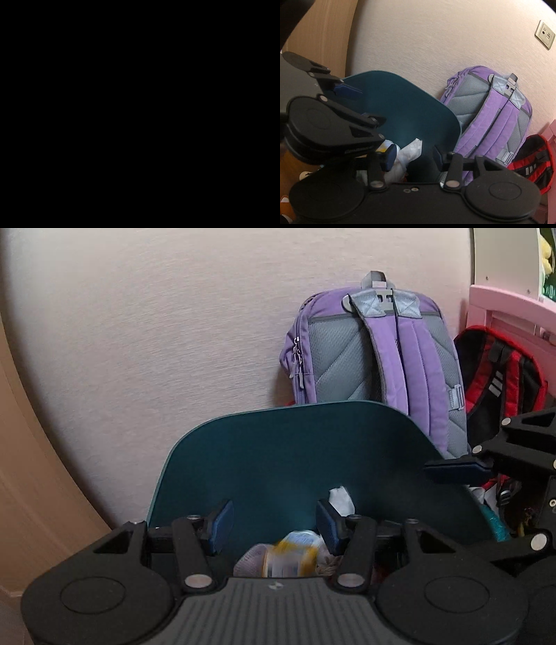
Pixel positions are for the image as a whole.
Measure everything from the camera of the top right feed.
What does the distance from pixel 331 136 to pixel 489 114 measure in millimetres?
349

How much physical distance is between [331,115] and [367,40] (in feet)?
1.963

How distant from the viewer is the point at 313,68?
102 millimetres

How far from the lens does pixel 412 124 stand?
1.039 feet

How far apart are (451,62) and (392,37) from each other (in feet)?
0.896

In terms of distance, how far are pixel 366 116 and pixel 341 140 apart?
6.3cm

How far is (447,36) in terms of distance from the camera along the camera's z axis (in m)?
0.382

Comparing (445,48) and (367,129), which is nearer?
(367,129)

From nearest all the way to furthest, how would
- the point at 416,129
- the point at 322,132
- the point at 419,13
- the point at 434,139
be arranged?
the point at 322,132 < the point at 434,139 < the point at 416,129 < the point at 419,13

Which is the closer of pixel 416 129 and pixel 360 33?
pixel 416 129

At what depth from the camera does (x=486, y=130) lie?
0.326 meters

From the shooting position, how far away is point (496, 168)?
0.228 ft

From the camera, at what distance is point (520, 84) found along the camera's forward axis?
343 mm

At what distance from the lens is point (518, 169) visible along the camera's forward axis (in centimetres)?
34.8

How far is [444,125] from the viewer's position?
0.262 metres

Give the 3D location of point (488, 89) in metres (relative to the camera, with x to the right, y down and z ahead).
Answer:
(0.212, -0.082, 0.323)

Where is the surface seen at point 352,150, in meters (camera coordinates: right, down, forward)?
(-0.043, 0.023, 0.078)

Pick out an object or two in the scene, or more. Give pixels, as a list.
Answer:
- crumpled white plastic bag [408,151]
